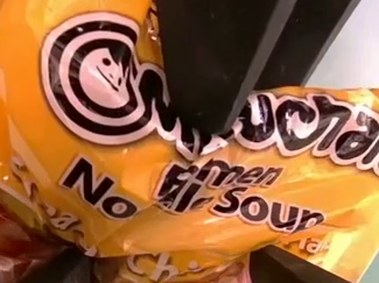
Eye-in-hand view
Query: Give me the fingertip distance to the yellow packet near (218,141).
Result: 0.043 metres
